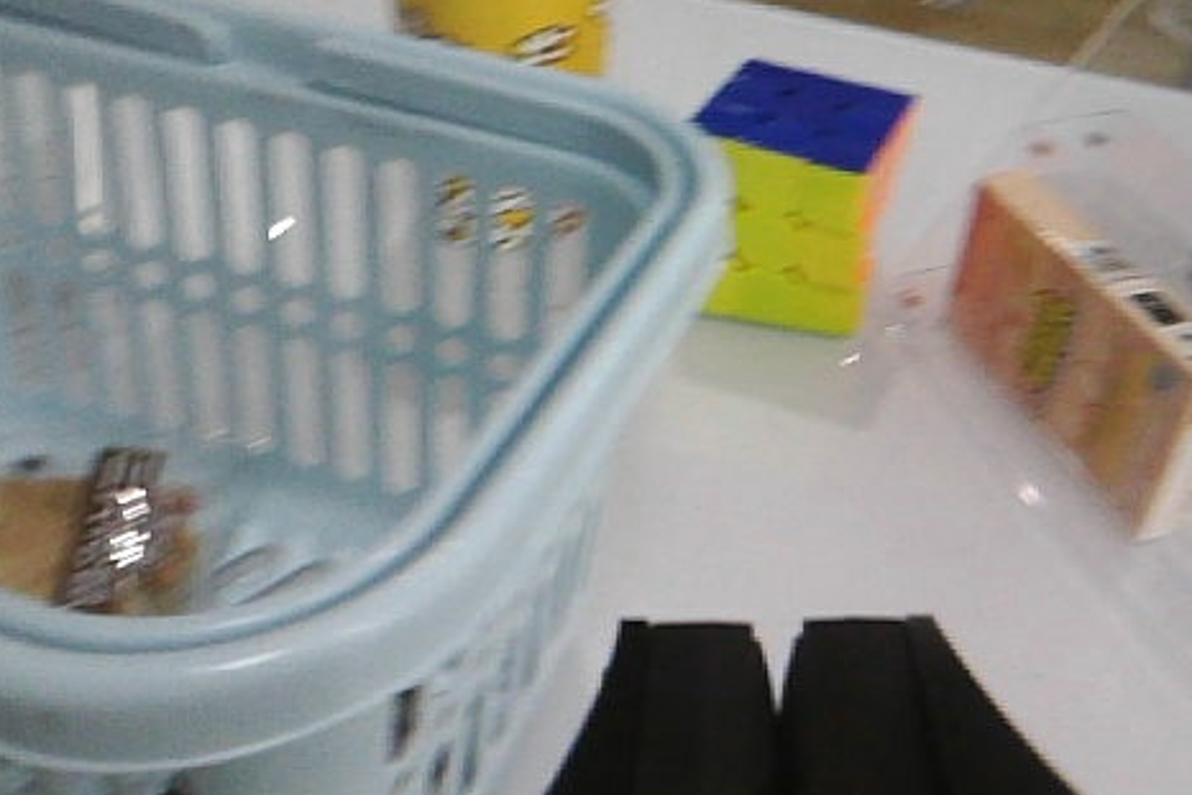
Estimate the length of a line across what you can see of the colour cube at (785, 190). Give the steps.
Physical size ≈ 12.1 cm
Edge pixels: (755, 322), (813, 73)
Size in the image = √((813 − 755)² + (322 − 73)²) = 256 px
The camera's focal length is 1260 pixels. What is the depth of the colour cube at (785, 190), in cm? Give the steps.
Distance = focal length × physical size / size in the image = 1260 × 12.1 / 256 = 59.6 cm
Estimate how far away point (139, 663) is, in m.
0.195
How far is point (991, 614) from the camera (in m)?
0.467
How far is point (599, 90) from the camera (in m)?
0.363
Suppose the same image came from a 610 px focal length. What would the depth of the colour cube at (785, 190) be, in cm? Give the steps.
Distance = focal length × physical size / size in the image = 610 × 12.1 / 256 = 28.8 cm
